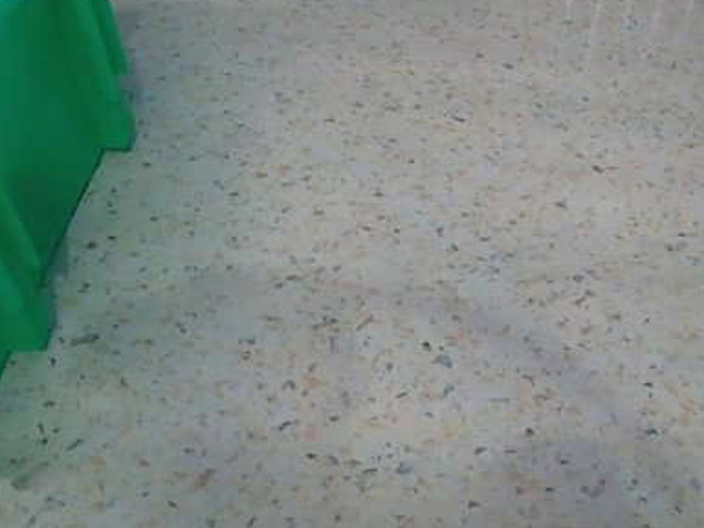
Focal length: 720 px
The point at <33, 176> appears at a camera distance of 0.214m.
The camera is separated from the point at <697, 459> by 0.177m.
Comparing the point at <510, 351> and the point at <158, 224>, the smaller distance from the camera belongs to the point at <510, 351>.
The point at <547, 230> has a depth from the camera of 0.239m.
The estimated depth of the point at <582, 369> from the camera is 0.198m.
